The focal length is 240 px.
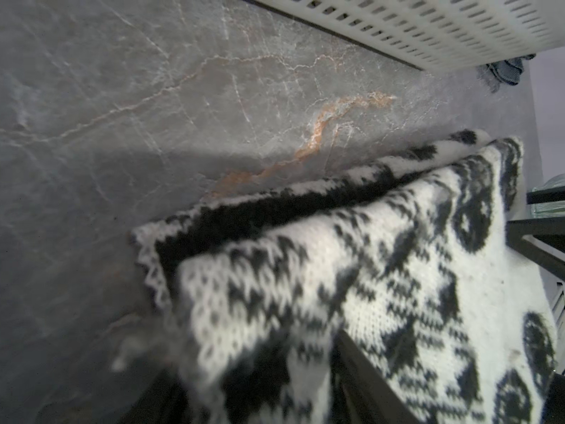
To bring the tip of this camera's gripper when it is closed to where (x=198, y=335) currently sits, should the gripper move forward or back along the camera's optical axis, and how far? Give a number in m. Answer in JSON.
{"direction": "back", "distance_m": 0.038}

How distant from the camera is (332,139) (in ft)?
0.495

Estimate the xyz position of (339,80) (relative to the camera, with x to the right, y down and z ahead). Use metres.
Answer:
(0.037, -0.080, 0.158)

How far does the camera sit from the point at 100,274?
0.077 m

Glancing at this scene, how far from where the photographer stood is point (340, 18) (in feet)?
0.449

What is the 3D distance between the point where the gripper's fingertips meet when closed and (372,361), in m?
0.056

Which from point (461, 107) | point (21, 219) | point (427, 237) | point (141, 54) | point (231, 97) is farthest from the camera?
point (461, 107)

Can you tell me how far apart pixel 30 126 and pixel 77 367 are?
7.4 centimetres

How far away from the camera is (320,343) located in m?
0.082

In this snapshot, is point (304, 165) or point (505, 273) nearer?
point (304, 165)

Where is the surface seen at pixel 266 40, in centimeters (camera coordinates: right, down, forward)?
(-0.9, -8.5, 12.4)

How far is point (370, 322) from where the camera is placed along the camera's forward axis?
4.38 inches

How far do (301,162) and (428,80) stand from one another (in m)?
0.183

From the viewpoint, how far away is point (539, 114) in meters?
0.509

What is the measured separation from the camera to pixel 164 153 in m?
0.092

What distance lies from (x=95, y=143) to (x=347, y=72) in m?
0.152

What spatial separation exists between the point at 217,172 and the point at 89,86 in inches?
2.10

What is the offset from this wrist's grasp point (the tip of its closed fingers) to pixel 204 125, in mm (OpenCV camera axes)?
(-27, -85, 7)

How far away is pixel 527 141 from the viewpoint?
1.481ft

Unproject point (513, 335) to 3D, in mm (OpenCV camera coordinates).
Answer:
(184, 92, 208)

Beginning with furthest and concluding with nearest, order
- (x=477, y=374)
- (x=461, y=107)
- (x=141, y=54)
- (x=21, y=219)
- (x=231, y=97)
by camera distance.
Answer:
(x=461, y=107)
(x=477, y=374)
(x=231, y=97)
(x=141, y=54)
(x=21, y=219)

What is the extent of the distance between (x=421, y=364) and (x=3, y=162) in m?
0.197

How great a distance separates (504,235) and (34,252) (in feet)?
0.939

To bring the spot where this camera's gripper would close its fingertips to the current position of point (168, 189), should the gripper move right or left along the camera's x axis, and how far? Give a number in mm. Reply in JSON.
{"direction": "left", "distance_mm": 38}

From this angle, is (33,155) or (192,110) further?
(192,110)

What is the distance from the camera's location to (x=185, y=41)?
99mm

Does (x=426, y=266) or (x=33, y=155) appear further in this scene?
(x=426, y=266)
